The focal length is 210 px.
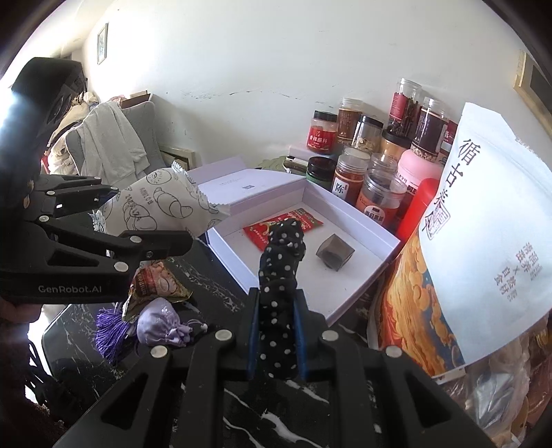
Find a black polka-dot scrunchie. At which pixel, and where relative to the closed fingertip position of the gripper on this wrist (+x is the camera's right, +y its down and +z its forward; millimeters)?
[281, 276], offset (3, -15, -13)

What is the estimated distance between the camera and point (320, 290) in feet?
0.97

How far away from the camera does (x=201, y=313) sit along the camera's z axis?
0.26m

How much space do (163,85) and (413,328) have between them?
1207 mm

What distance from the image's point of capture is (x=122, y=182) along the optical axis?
710mm

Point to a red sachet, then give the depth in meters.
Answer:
(256,234), 0.360 meters

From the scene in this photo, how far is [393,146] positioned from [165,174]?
448mm

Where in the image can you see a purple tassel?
(109, 327)

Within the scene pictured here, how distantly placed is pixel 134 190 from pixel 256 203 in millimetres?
251

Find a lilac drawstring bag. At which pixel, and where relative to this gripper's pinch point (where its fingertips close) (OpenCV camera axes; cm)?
(160,321), offset (-12.9, 5.7, 7.2)

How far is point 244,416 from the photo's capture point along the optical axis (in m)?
0.17

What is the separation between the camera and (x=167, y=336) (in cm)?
19.6

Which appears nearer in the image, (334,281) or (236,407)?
(236,407)

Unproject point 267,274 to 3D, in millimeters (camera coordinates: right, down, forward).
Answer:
(-4, 20, 117)

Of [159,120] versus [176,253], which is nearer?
[176,253]

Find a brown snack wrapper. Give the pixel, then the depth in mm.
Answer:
[155,283], 236 mm

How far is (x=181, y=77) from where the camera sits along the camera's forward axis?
64.8cm

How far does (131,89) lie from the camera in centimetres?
85.9

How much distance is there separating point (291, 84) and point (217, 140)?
1.269ft

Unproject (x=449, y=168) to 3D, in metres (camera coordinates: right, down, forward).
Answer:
(0.185, -0.074, 0.158)

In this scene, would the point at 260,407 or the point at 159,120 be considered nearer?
the point at 260,407

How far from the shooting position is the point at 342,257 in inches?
11.91

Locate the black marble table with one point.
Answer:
(214, 272)
